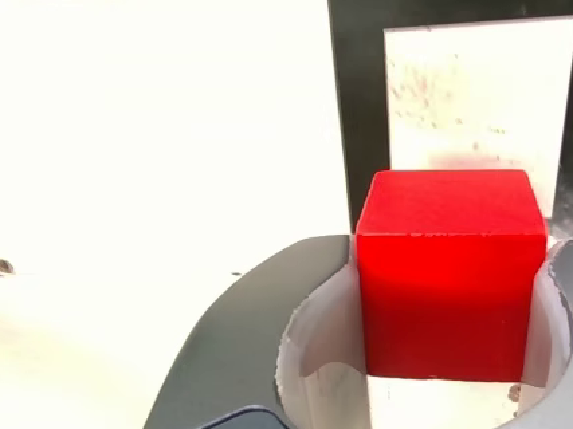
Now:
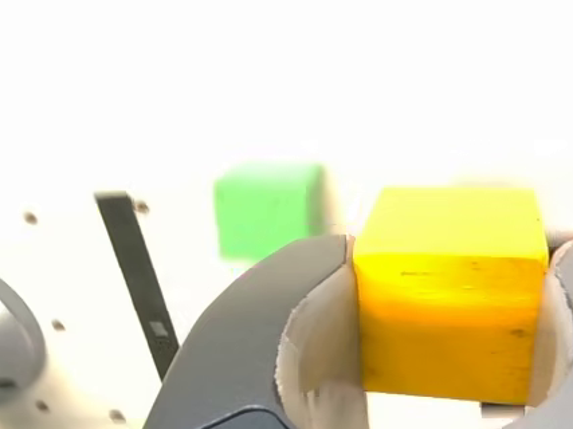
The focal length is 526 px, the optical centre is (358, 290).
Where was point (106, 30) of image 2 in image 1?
out of view
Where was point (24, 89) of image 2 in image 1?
out of view
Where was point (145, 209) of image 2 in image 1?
out of view
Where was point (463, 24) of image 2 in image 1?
out of view
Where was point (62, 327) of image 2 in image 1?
out of view
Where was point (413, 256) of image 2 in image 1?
moved
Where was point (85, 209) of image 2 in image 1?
out of view
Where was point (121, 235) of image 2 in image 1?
out of view
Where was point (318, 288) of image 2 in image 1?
moved
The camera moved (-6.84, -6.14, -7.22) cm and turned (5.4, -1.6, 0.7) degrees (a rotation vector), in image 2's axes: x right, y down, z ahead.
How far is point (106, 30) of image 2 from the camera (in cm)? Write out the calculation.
Match in image 1: out of view, so can't triangulate
Estimated depth: about 21.6 cm
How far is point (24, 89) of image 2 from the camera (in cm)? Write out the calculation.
Match in image 1: out of view, so can't triangulate
Estimated depth: about 23.3 cm
